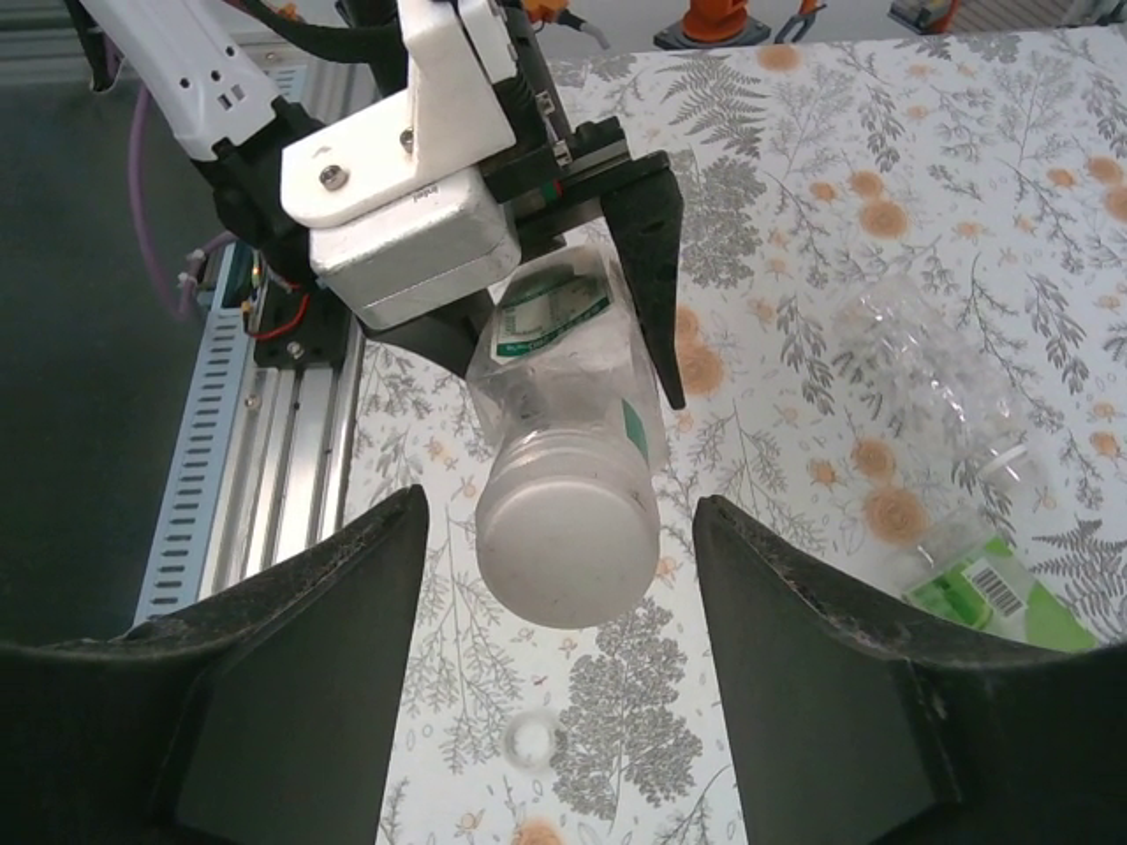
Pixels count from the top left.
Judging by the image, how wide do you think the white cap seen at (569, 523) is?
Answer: 38 millimeters
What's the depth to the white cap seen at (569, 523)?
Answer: 142 millimeters
